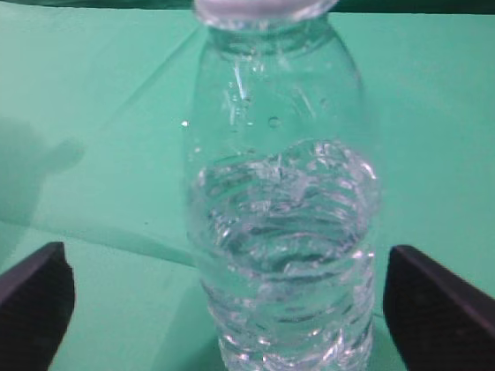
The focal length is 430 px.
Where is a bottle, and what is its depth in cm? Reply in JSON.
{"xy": [295, 67], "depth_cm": 40.7}
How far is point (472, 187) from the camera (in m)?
0.259
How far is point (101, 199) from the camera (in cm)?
30.1
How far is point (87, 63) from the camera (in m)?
0.474
